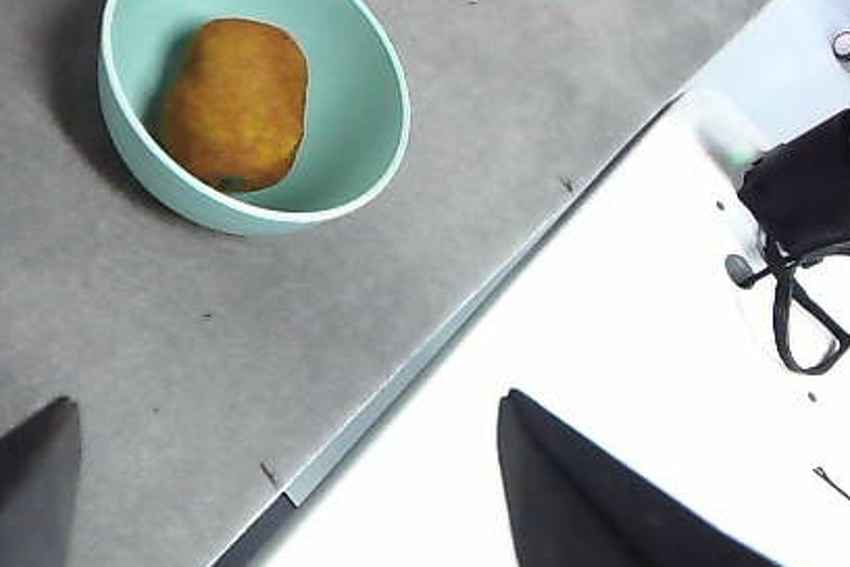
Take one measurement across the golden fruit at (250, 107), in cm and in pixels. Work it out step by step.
Real span ~ 5.3 cm
Edges: (163, 92), (305, 117)
Span in the image = sqrt((305 - 163)**2 + (117 - 92)**2) = 144 px
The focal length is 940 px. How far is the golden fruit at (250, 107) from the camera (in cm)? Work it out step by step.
Depth = focal length * real span / span in the image = 940 * 5.3 / 144 = 34.6 cm
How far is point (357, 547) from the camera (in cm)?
33.6
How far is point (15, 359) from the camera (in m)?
0.312
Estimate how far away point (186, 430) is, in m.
0.327
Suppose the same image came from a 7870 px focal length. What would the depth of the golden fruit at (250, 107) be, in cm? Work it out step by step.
Depth = focal length * real span / span in the image = 7870 * 5.3 / 144 = 289.7 cm
